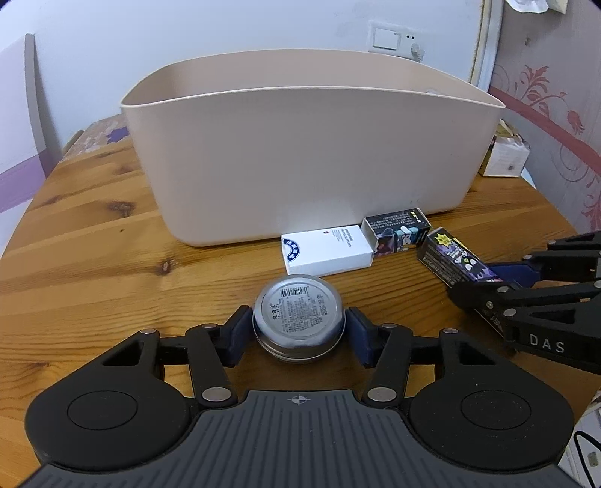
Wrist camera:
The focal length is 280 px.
Which word should go in the gap of 'in real life, the beige bin @ (253, 144) is ___ than the white box @ (339, 249)', bigger or smaller? Format: JSON
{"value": "bigger"}

If each were laid down on its own shelf, which would need the shorter shelf, the beige bin @ (253, 144) or the white box @ (339, 249)? Format: JSON
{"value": "the white box"}

